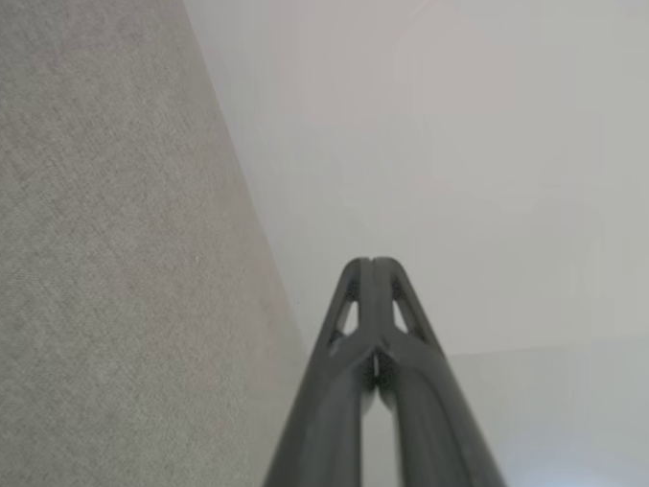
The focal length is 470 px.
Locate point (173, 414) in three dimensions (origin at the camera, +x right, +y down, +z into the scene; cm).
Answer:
(-8.3, 9.5, 28.2)

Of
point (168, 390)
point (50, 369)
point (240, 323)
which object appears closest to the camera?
point (50, 369)

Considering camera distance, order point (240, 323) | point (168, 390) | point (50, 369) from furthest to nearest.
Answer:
point (240, 323) → point (168, 390) → point (50, 369)

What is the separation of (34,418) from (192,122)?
0.216 meters

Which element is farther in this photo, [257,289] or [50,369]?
[257,289]

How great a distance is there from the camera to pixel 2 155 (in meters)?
0.187

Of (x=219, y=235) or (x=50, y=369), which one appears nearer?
(x=50, y=369)

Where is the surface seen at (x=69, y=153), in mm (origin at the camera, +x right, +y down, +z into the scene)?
(-114, -41, 220)

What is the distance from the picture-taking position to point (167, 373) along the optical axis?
0.281m

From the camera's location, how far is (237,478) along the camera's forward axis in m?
0.356

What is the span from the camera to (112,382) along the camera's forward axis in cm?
23.6

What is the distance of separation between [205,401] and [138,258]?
11.2cm

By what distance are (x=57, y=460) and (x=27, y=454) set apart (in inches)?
0.62

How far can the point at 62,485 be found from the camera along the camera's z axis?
0.681 feet

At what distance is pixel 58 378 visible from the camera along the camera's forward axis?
0.675ft

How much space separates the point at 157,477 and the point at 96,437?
0.057 m

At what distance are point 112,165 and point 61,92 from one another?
42 mm

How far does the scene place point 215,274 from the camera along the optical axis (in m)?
0.351

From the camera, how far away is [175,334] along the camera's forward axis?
291mm

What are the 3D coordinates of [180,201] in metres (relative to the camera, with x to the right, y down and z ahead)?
(-0.091, -0.028, 0.314)

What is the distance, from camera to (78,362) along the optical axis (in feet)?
0.711

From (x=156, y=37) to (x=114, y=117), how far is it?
0.286 ft
